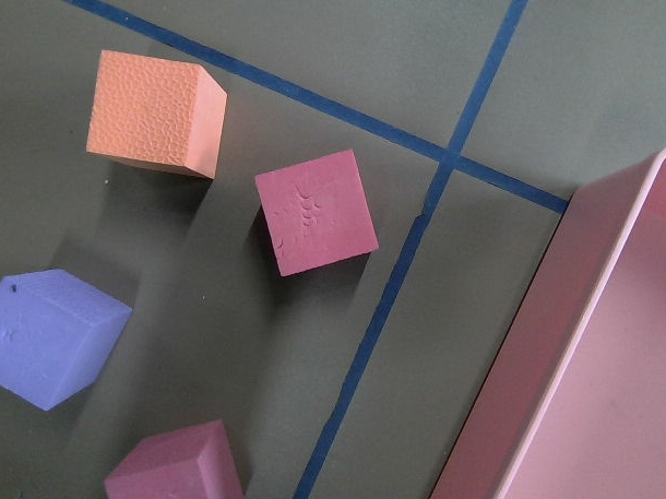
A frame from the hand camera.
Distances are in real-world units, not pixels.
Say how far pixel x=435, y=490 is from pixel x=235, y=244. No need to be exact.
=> 22 centimetres
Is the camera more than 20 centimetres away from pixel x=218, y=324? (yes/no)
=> yes
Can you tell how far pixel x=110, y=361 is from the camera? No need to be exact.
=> 36 centimetres
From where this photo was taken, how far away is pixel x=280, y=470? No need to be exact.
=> 36 centimetres
